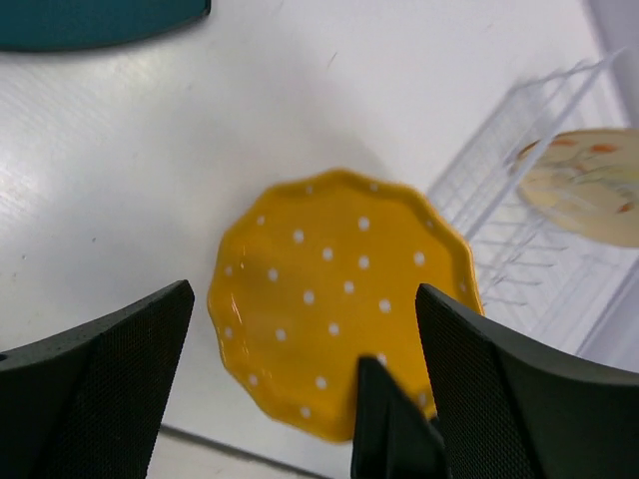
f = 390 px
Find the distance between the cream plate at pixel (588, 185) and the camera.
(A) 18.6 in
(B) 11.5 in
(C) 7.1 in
(A)
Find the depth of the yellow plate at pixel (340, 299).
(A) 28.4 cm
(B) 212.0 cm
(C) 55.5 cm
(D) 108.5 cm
(A)
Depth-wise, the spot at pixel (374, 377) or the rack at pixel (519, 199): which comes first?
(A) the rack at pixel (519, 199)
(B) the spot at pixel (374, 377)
(B)
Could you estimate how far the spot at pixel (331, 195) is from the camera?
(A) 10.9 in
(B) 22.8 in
(A)
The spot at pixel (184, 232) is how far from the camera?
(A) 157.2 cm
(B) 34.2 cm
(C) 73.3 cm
(B)
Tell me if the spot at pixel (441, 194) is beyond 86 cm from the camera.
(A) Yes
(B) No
(B)
